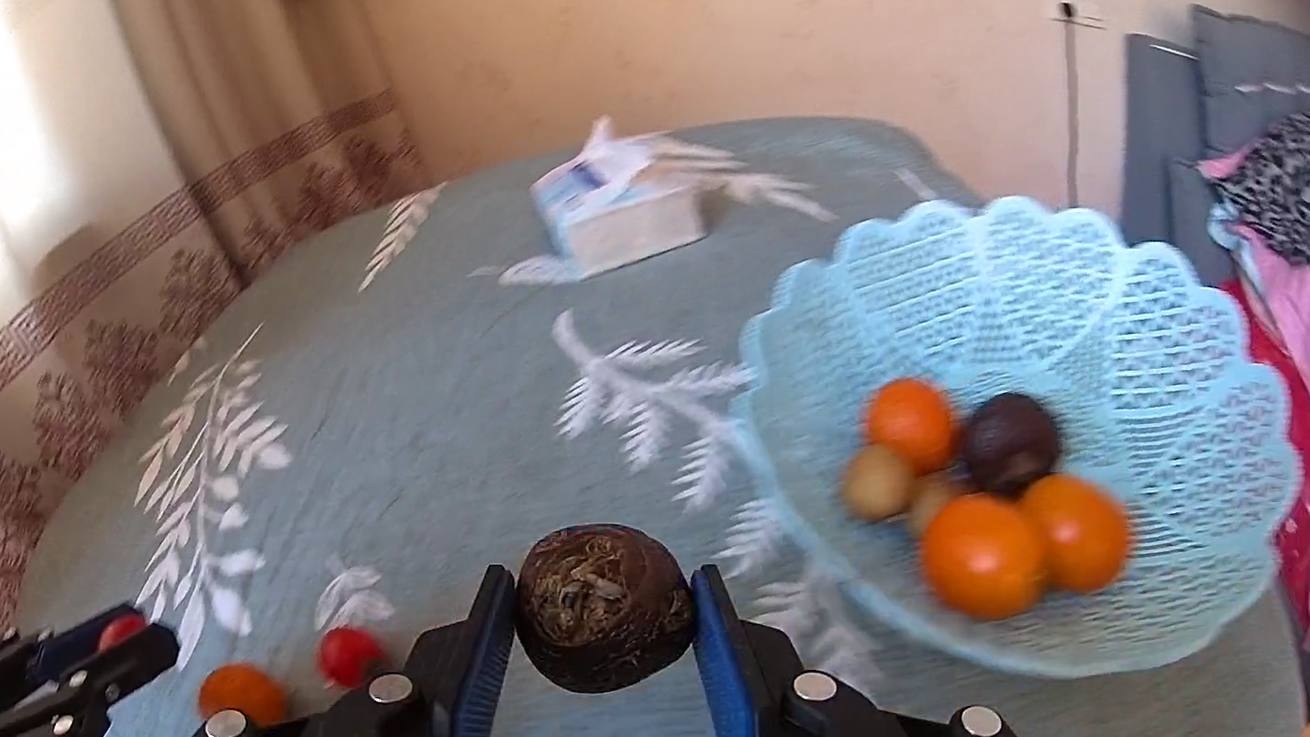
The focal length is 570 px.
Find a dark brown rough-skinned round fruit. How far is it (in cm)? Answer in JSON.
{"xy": [605, 611], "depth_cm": 10.5}
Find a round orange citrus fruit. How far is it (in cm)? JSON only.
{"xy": [982, 558], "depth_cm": 12.4}
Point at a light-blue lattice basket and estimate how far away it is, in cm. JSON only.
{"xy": [1014, 296], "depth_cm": 20.3}
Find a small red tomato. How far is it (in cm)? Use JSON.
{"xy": [351, 653], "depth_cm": 18.1}
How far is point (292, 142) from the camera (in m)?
0.710
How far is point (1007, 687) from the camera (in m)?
0.126
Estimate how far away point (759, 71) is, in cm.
90.4
